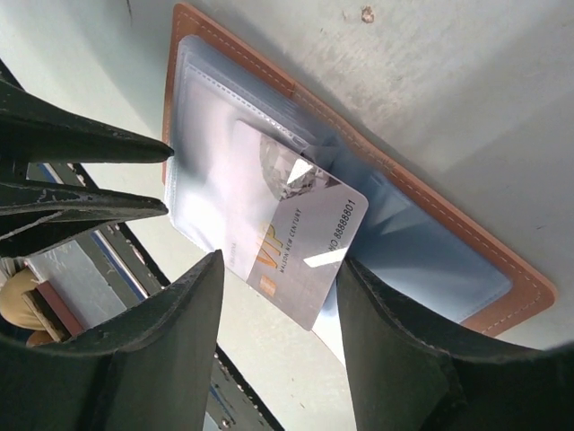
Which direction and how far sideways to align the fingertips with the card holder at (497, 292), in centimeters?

6.8 centimeters right.

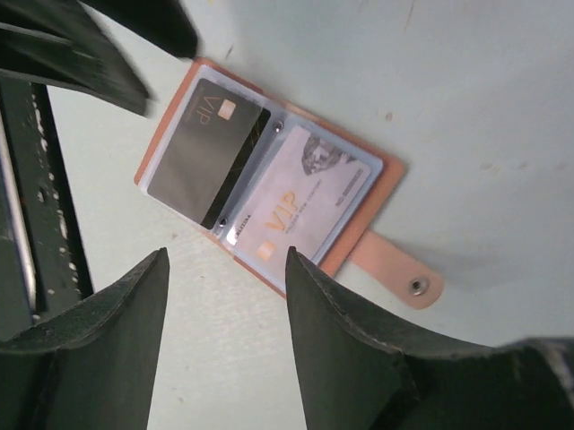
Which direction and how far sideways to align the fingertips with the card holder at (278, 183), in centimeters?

3.1 centimeters right.

